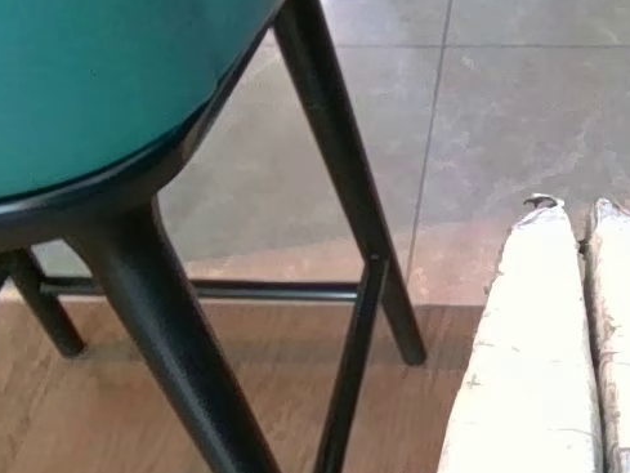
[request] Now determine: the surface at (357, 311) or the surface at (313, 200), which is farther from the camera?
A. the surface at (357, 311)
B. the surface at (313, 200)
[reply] B. the surface at (313, 200)
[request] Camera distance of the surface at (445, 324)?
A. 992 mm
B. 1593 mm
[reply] A. 992 mm
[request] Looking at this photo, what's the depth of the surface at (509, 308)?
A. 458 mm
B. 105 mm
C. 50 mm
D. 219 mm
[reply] B. 105 mm
